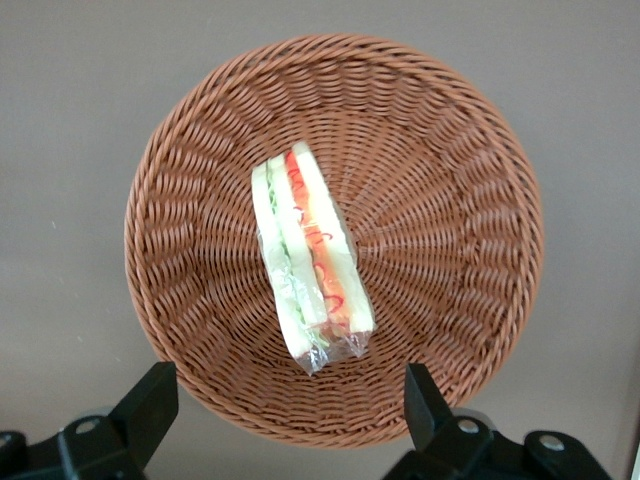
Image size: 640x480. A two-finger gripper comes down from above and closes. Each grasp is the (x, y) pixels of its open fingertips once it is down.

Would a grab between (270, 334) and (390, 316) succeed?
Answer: Yes

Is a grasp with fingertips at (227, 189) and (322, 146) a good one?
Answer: No

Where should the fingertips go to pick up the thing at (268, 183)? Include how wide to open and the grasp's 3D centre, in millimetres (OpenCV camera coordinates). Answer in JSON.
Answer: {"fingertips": [[249, 269], [360, 217]], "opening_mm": 75, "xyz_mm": [-11, -1, 237]}

